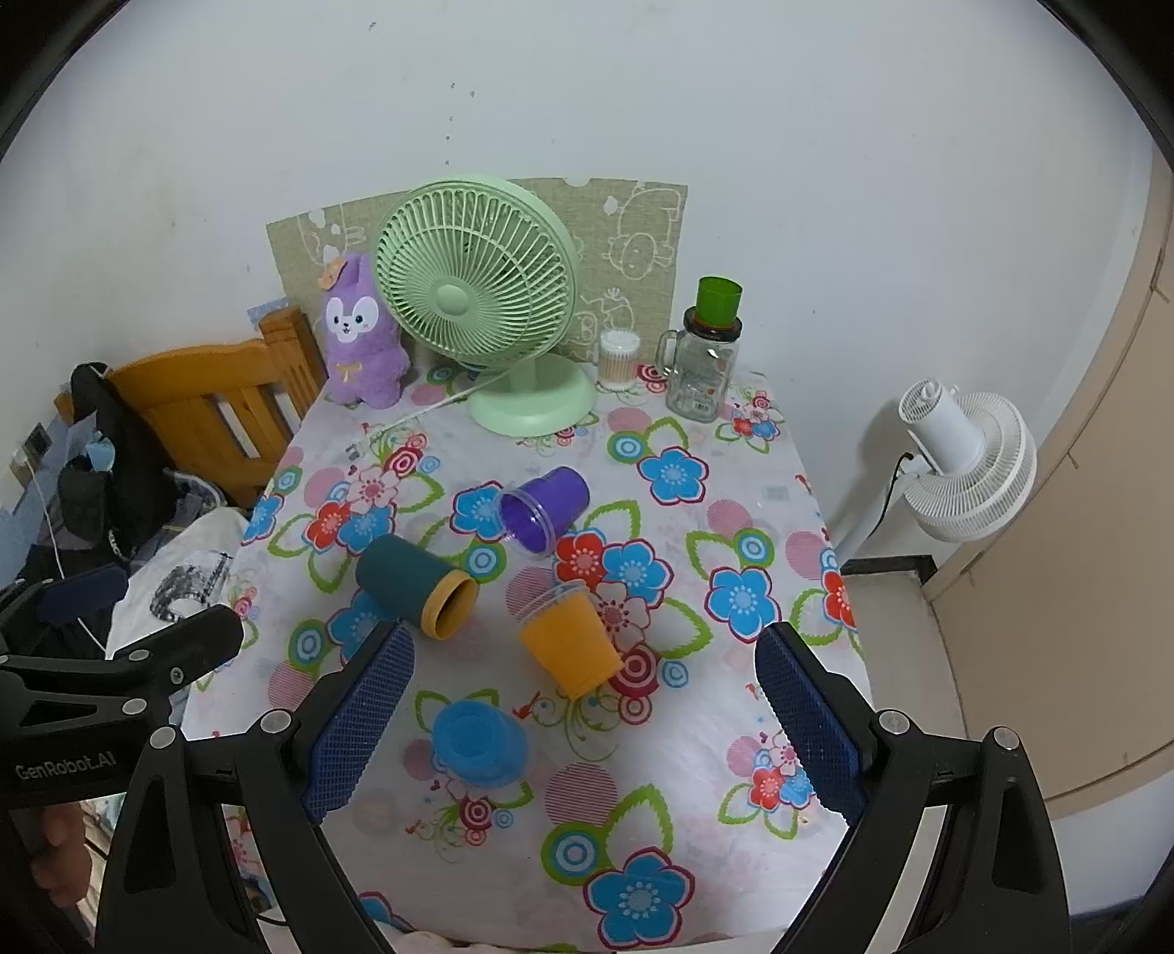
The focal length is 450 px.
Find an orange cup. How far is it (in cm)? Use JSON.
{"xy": [564, 634], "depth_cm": 34.0}
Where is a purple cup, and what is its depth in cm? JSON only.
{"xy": [536, 511], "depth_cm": 40.2}
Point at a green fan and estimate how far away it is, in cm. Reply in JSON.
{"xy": [475, 260], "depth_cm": 34.1}
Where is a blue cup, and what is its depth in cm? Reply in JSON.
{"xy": [478, 743], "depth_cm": 26.5}
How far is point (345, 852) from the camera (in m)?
0.26
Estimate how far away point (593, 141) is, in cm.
42.0
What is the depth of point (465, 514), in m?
0.49
